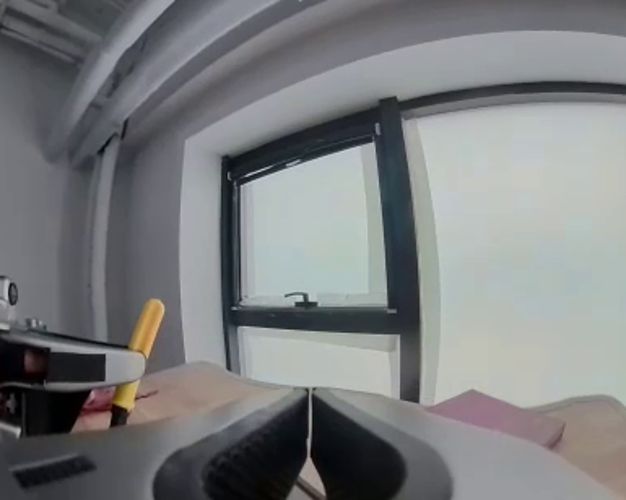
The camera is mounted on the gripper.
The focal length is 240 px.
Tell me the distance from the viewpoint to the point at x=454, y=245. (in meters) 0.862 meters
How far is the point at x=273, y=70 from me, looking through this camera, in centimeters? 88.7 centimeters
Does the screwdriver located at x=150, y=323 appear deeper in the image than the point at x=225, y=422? yes
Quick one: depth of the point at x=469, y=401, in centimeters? 43.6 centimeters
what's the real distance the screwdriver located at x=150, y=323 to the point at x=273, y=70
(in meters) 1.068 meters
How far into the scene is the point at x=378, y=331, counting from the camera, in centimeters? 90.3 centimeters
